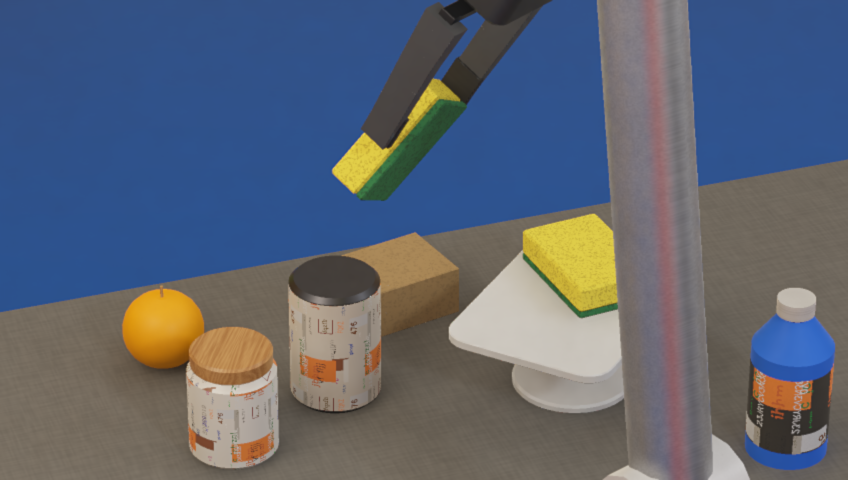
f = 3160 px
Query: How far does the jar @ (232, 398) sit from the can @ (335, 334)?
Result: Somewhere around 0.11 metres.
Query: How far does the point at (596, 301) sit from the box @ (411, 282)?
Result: Somewhere around 0.19 metres.
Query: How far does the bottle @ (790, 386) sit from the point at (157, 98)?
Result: Somewhere around 2.03 metres.
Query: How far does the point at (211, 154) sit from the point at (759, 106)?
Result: Somewhere around 0.76 metres.
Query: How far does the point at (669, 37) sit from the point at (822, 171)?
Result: Somewhere around 0.93 metres.
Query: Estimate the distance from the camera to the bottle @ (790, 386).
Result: I'd estimate 2.45 metres.
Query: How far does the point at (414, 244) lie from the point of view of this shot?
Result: It's 2.71 metres away.
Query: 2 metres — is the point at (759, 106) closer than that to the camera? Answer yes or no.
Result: No.
